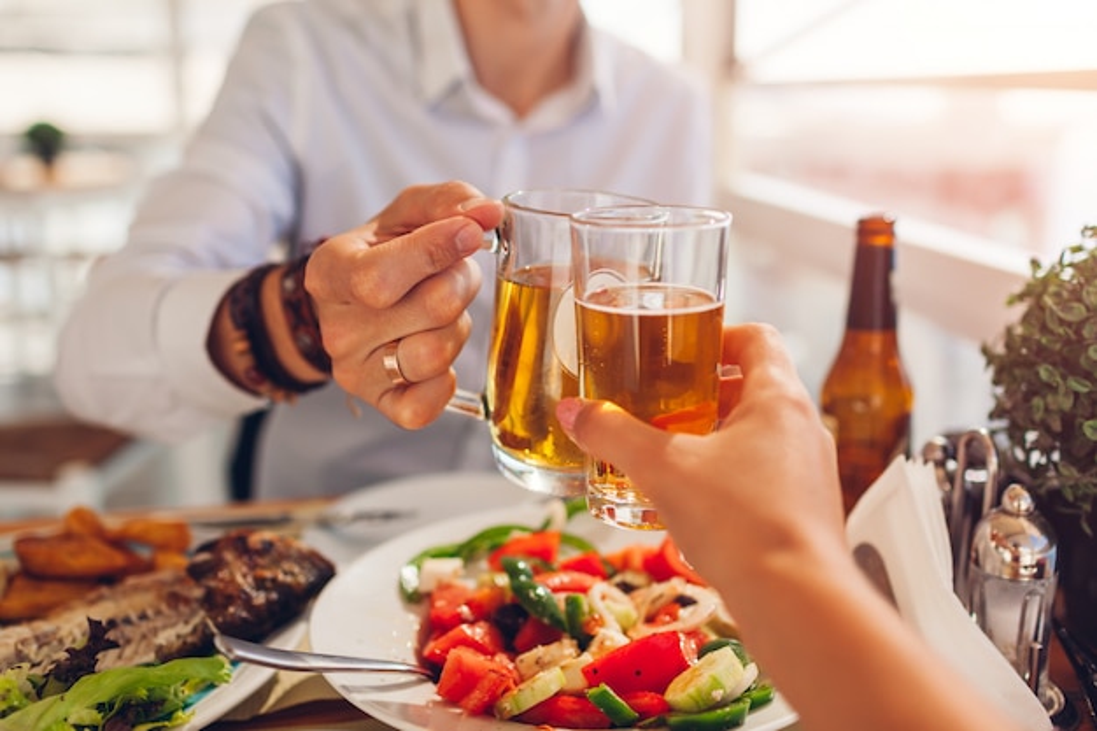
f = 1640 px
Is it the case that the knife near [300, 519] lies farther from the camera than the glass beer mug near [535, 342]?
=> yes
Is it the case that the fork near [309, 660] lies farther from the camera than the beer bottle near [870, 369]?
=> no
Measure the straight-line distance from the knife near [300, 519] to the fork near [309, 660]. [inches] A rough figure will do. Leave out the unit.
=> 11
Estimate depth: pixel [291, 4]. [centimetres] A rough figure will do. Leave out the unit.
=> 135
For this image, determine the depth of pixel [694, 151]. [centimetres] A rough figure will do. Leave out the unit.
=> 146
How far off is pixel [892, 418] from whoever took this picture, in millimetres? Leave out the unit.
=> 1011
